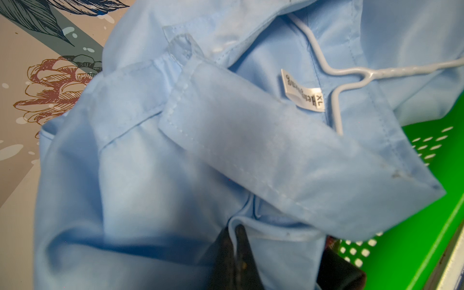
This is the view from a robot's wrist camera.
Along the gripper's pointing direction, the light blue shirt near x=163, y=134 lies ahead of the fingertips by 0.02 m.
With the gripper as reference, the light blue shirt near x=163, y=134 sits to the left.
